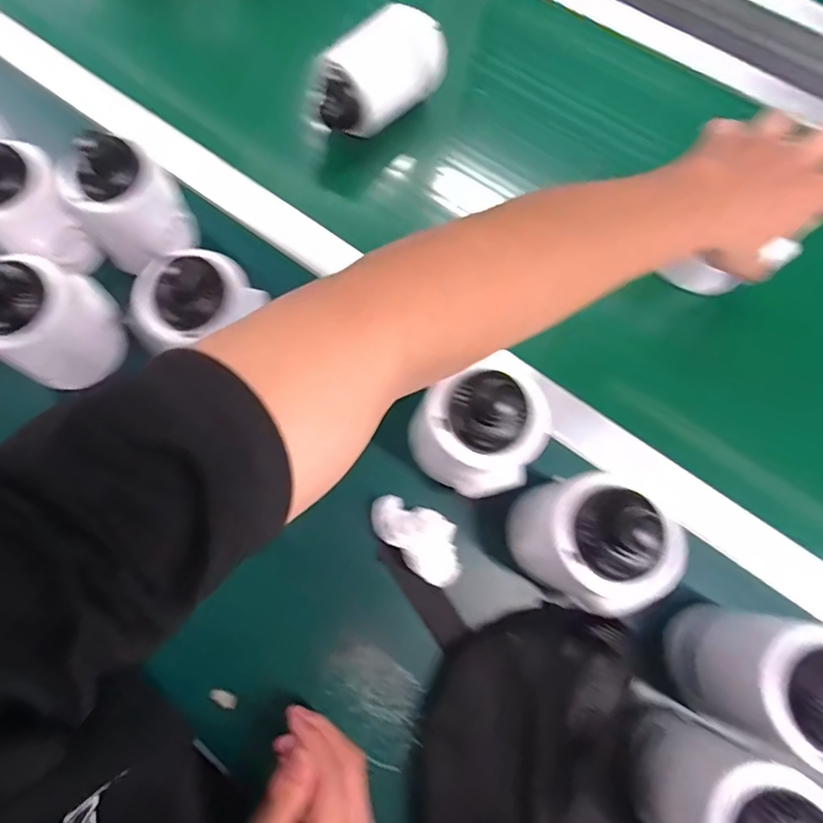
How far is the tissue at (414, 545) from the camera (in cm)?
37.4
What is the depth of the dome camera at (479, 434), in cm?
34.8
